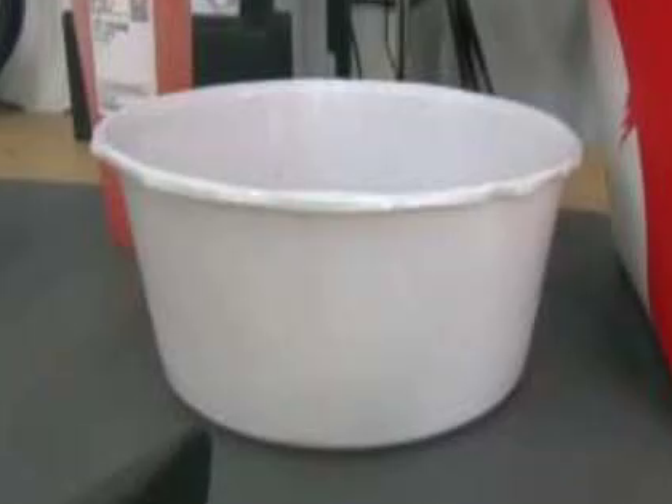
Q: I want to know how far the white bowl at (338, 252) is from pixel (388, 39).
(A) 95.9 cm (B) 172.6 cm
A: B
Q: Is pixel (327, 448) less than 20 cm away from where the picture was taken?
(A) Yes (B) No
A: B
Q: How far is the white bowl at (338, 252) from me, looking through this camera?
(A) 7.9 cm (B) 15.5 cm (C) 4.1 cm (D) 30.3 cm
A: D
Q: Camera-to-pixel (450, 493) range?
(A) 31.4 cm (B) 12.0 cm (C) 19.4 cm
A: A
